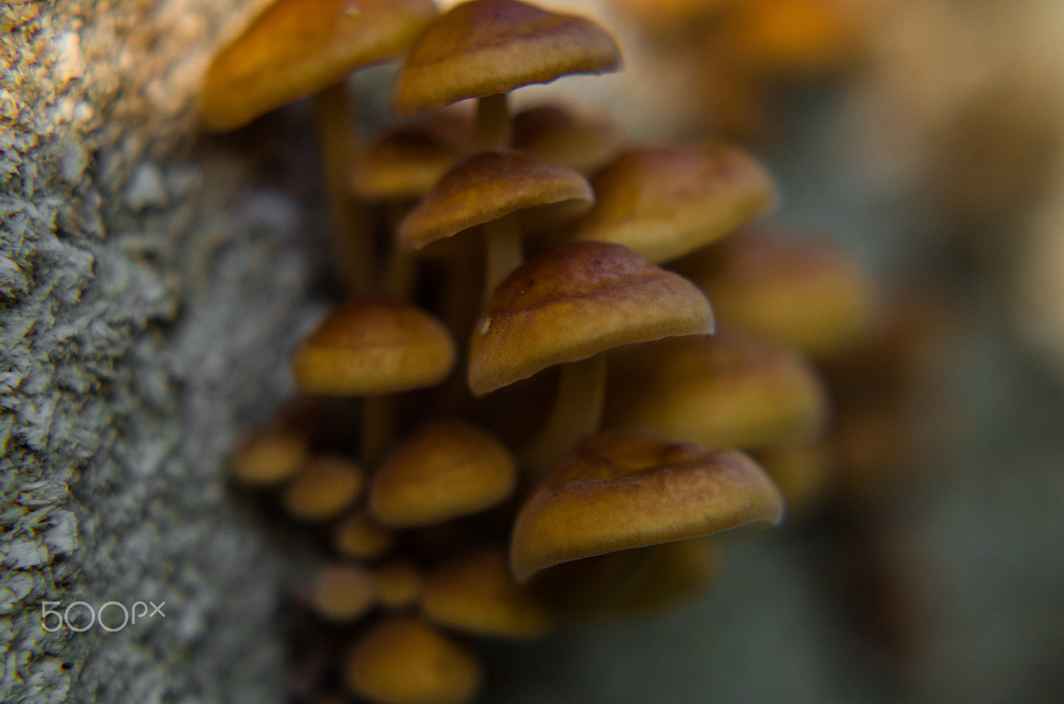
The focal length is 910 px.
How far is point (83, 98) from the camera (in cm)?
9.7
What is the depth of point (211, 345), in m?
0.116
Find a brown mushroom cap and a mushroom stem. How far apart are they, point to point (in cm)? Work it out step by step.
Brown mushroom cap: at (638, 500), depth ≈ 9.1 cm
Mushroom stem: at (338, 187), depth ≈ 12.5 cm
Gap across the image ≈ 5.3 cm
Depth gap = 12.5 − 9.1 = 3.4 cm
Straight-line distance = √(gap across the image² + depth gap²) = √(5.3² + 3.4²) = 6.3 cm
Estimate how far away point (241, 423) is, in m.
0.120
